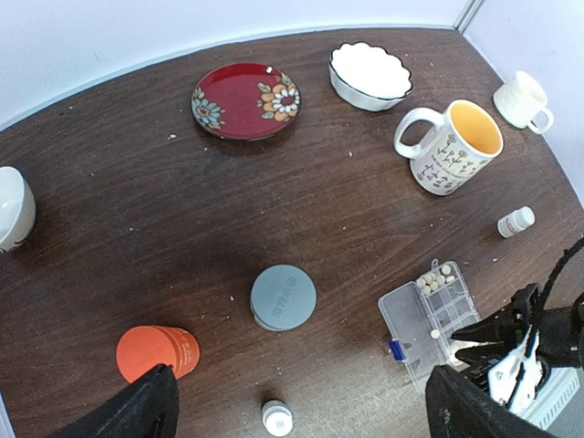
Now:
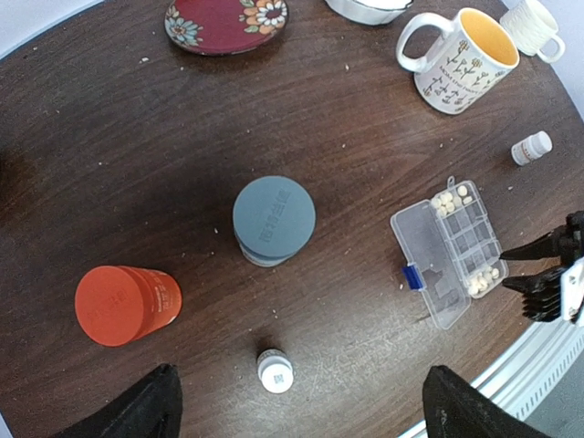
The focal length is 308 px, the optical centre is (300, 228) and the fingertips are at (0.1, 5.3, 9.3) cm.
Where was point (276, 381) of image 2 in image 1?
[277, 426]
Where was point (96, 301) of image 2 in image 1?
[136, 353]
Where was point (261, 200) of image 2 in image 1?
[274, 284]
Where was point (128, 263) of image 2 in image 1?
[157, 321]
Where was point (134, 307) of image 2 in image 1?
[168, 360]
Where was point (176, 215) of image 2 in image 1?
[198, 283]
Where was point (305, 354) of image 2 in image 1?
[303, 406]
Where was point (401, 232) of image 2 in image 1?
[387, 312]
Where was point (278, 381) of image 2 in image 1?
[280, 426]
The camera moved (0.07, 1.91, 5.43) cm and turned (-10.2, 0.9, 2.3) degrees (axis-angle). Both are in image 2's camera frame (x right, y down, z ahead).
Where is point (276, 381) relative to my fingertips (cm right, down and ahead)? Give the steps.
In image 1: (277, 426)
Lens distortion: too large to triangulate
Estimated depth ≈ 22.4 cm
Right of the camera ≈ -1.9 cm
Down from the camera ≈ 12.3 cm
Offset = (right, down, depth) - fingertips = (-1.9, 12.3, 22.4) - (0.1, 5.3, 9.3) = (-2.0, 7.0, 13.1) cm
If I closed now, would that point be between the fingertips? no
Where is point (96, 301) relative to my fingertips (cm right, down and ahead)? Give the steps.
In image 1: (136, 353)
Lens distortion: too large to triangulate
Estimated depth ≈ 16.0 cm
Right of the camera ≈ -12.8 cm
Down from the camera ≈ 4.6 cm
Offset = (right, down, depth) - fingertips = (-12.8, 4.6, 16.0) - (0.1, 5.3, 9.3) = (-12.9, -0.7, 6.7) cm
If I closed now, would that point be between the fingertips? no
